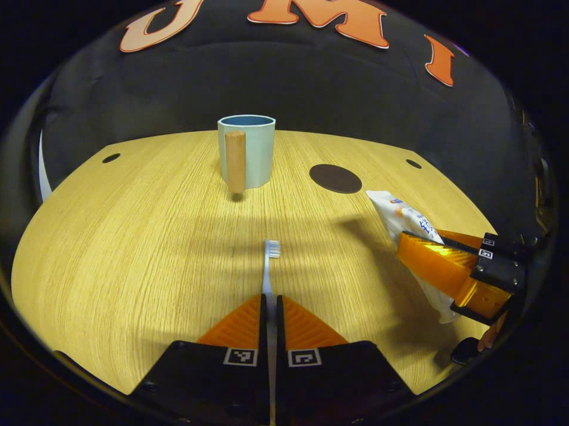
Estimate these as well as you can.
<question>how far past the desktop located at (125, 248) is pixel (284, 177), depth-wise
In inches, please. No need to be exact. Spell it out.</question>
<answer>Six inches</answer>
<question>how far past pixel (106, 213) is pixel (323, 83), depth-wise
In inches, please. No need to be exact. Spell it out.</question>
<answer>Seven inches</answer>
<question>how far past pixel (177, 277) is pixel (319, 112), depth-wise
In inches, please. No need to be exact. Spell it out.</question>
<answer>Eleven inches</answer>
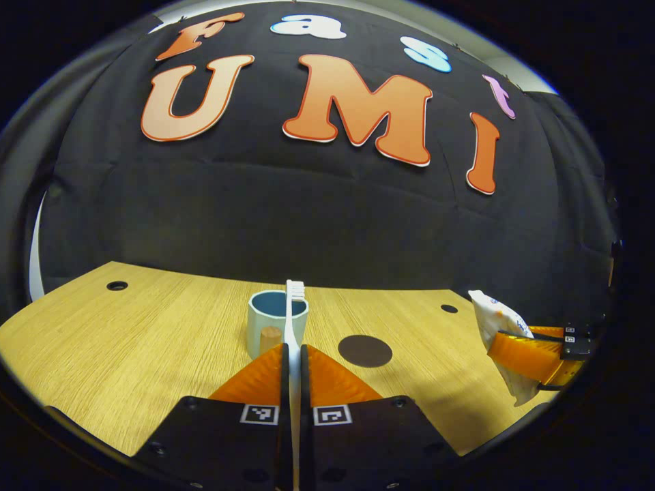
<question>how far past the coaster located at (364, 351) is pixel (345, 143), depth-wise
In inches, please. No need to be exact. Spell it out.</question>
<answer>Five inches</answer>
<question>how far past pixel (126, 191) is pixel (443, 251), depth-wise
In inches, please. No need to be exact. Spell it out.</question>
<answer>Ten inches</answer>
